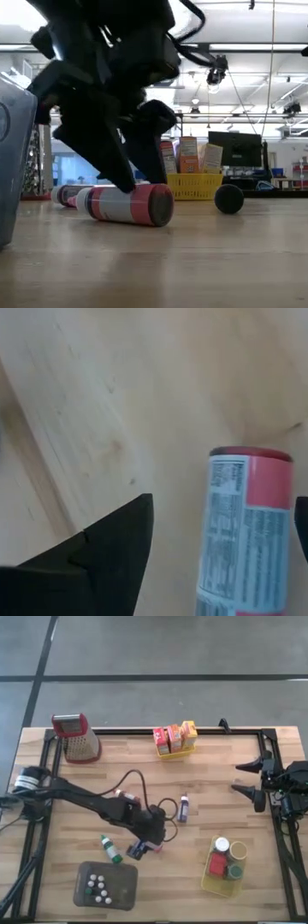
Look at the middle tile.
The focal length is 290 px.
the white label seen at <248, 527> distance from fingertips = 1 cm.
